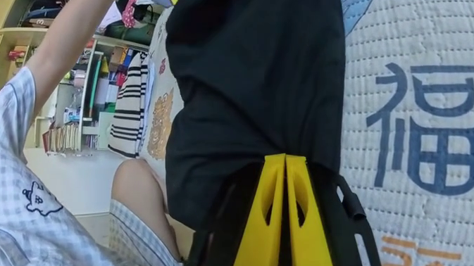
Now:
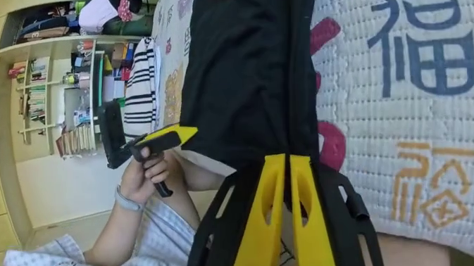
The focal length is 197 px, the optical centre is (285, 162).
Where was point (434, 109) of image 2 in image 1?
[427, 208]
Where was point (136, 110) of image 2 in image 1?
[123, 124]
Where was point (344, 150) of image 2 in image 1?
hidden
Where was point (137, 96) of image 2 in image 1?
[126, 110]
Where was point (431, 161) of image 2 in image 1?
[414, 260]
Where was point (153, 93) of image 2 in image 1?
[141, 111]
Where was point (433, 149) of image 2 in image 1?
[418, 249]
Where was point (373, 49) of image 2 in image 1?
[372, 129]
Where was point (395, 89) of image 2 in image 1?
[389, 178]
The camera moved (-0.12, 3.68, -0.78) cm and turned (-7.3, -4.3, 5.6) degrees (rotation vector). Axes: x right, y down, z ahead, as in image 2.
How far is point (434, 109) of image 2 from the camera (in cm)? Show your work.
In image 1: (427, 208)
Lens distortion: too large to triangulate
Depth by eye: about 9.4 cm
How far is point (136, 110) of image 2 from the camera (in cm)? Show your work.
In image 1: (123, 124)
Lens distortion: too large to triangulate
Depth by eye: about 52.0 cm
